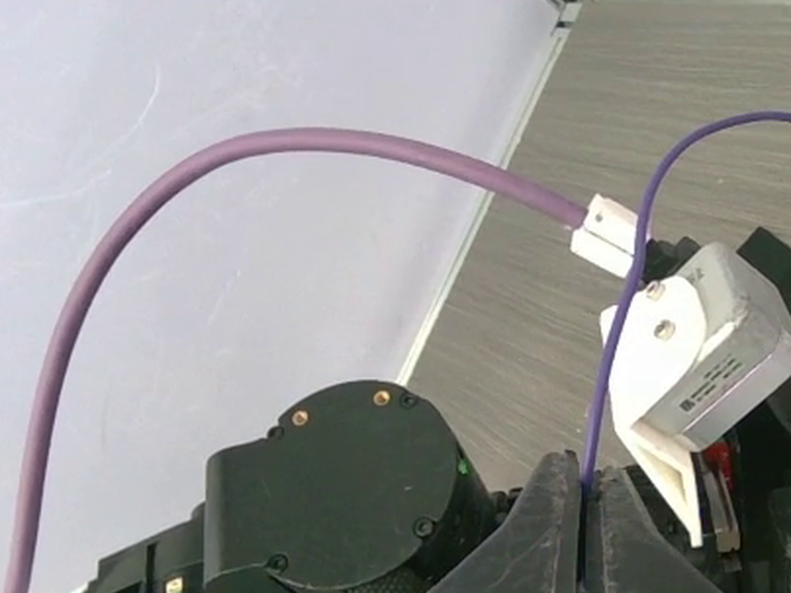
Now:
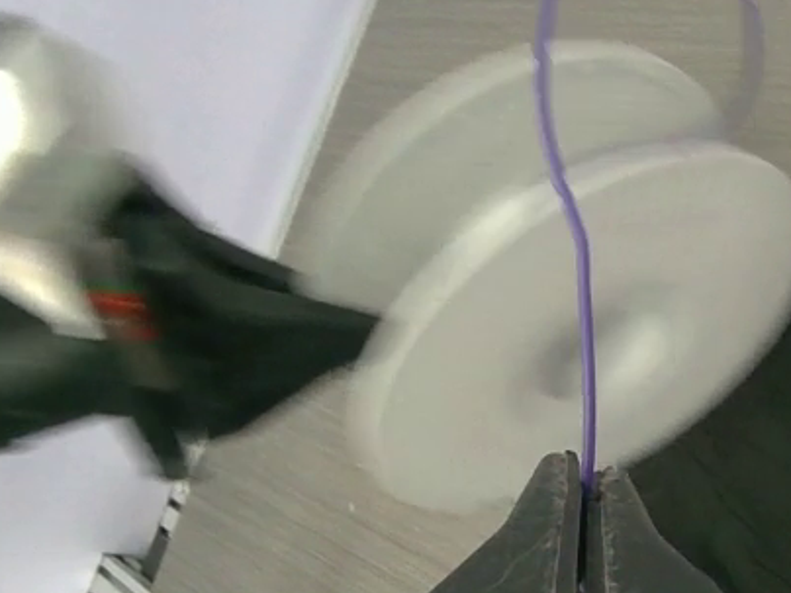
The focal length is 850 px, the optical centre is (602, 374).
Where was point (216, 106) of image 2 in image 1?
[393, 168]
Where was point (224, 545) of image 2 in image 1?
hidden
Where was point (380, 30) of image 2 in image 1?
[552, 99]
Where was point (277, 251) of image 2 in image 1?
[437, 310]
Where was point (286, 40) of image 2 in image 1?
[463, 104]
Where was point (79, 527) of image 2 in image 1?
hidden
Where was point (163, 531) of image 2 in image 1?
hidden
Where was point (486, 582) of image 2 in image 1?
on the gripper
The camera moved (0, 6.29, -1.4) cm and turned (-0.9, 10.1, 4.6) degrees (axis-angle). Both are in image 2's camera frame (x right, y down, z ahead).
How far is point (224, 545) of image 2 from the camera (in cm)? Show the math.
Match in image 1: hidden, so can't triangulate
Depth by eye: about 78.0 cm
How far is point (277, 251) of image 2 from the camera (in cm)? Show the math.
Match in image 1: (437, 310)
Lens distortion: small
With the camera's turn undone = (437, 310) rotated by (0.9, -10.1, -4.6) degrees = (269, 313)
Shift in y = 313 - 251 = 62 px
Pixels from centre = 313 - 374 = -61 px
Depth = (focal length * move down - pixels from centre * move ahead) / shift = (850 * 6.29 - (-61) * (-1.4)) / 62 = (5346.5 - 85.4) / 62 = 5261.1 / 62 = 84.9 cm
